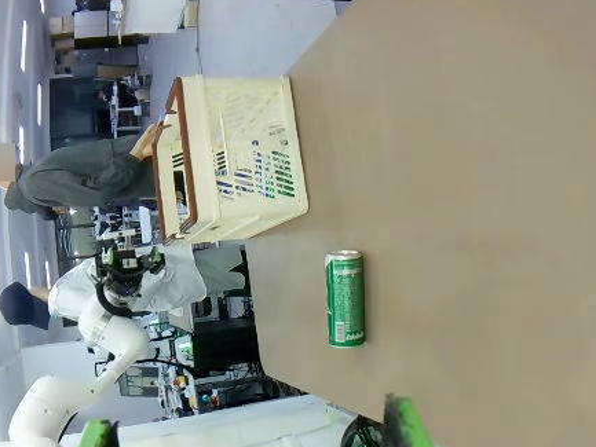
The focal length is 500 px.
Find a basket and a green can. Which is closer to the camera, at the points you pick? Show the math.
Basket: at (225, 142), depth ≈ 79.0 cm
Green can: at (344, 266), depth ≈ 66.4 cm
Depths: 66.4 < 79.0
Closer to the camera: green can
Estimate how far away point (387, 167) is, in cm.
59.7
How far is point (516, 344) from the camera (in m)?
0.42
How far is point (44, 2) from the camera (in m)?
5.24
